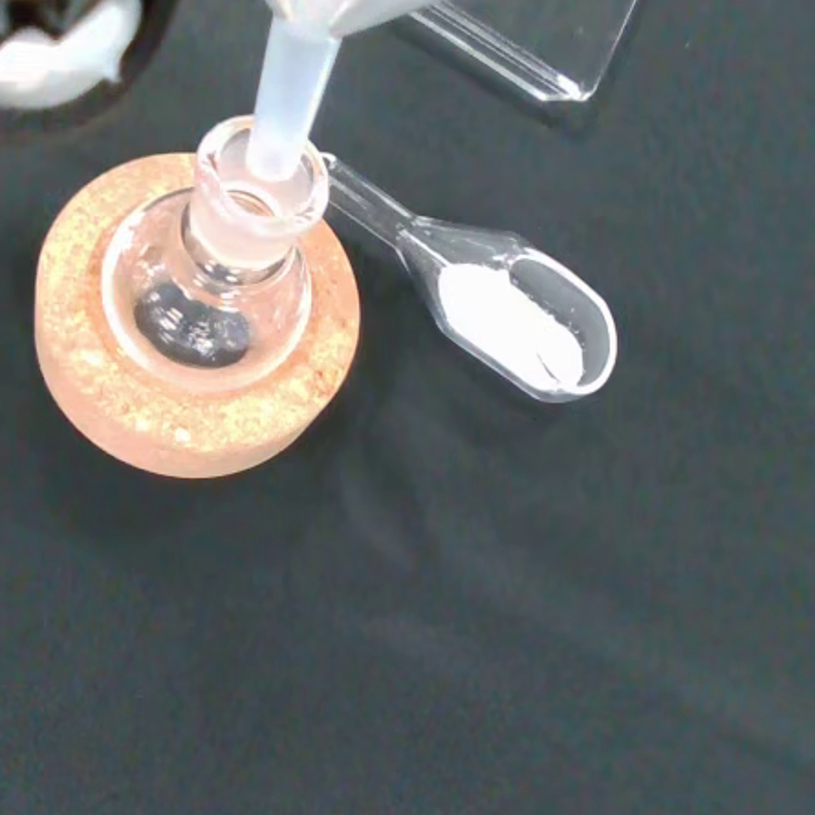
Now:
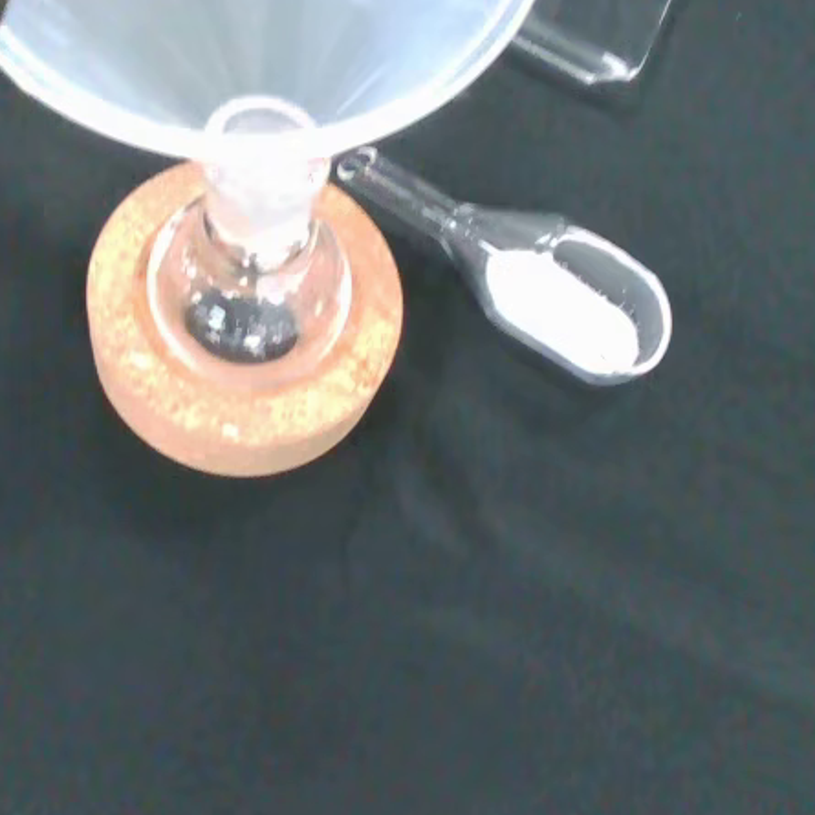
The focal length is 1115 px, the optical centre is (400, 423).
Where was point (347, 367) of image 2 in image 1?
[302, 376]
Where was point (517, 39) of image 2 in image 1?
[474, 52]
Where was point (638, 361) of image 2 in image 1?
[583, 381]
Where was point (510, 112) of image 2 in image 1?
[466, 126]
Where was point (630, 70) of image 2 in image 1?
[584, 93]
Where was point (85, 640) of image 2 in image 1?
[21, 641]
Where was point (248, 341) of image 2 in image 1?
[201, 344]
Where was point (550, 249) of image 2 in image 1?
[506, 268]
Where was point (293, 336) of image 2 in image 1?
[249, 341]
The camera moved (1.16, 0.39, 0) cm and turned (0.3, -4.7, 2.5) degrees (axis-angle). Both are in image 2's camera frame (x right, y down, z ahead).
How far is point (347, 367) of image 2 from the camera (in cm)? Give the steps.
In image 1: (302, 376)
Lens distortion: small
Without the rotation = (302, 376) rotated by (-0.3, 4.7, -2.5) degrees = (392, 384)
Parallax in x = 392 - 347 = 45 px
Pixels from centre = 392 - 400 = -8 px
Depth = (focal length * move right - pixels from centre * move ahead) / parallax = (1115 * 1.16 - (-8) * 0) / 45 = (1293.4 - 0) / 45 = 1293.4 / 45 = 28.7 cm
